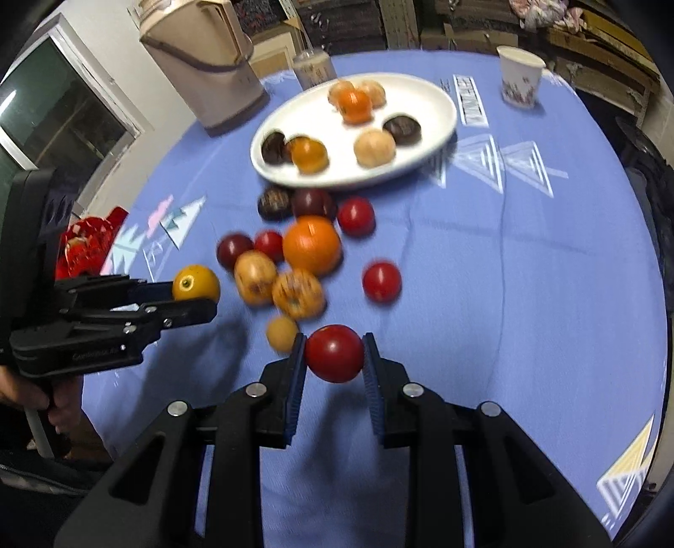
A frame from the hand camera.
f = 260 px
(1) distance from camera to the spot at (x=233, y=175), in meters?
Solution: The spot at (x=233, y=175) sits about 0.341m away.
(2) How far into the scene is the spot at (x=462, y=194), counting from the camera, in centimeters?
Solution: Somewhere near 21.5cm.
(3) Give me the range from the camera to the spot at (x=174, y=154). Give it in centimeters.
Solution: That's 48.5cm.
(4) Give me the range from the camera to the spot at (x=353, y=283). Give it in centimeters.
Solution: Roughly 21.2cm.
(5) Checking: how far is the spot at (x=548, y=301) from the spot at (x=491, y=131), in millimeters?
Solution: Approximately 219mm.
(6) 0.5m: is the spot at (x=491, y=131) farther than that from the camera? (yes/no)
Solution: No
